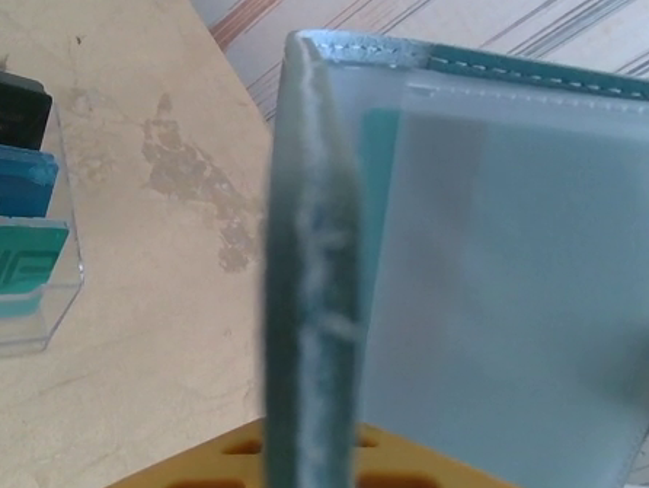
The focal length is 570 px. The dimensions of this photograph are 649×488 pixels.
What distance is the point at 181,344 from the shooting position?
0.378 metres

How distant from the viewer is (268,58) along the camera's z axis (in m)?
0.689

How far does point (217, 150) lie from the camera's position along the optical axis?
526 millimetres

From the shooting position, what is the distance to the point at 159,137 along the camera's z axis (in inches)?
18.21

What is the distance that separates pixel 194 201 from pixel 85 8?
0.189 m

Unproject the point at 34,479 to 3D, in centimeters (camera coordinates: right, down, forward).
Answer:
(-13.7, 11.1, 26.0)

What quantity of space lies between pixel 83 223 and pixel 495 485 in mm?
339

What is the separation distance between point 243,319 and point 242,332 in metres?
0.012

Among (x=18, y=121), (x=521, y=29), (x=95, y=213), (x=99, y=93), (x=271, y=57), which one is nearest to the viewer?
(x=18, y=121)

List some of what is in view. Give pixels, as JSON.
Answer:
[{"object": "frosted clear pocket", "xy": [559, 353]}, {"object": "slate-blue bifold card holder", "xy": [559, 281]}]

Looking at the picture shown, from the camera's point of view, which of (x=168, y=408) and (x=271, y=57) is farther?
(x=271, y=57)

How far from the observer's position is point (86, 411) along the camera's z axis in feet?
0.981

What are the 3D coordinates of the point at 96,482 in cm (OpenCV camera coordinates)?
(-11.7, 12.3, 28.6)

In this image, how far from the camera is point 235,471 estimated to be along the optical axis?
7.2 centimetres

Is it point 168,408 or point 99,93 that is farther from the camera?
point 99,93

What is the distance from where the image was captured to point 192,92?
1.774ft

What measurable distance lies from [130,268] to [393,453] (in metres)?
0.326

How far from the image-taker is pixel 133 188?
409mm
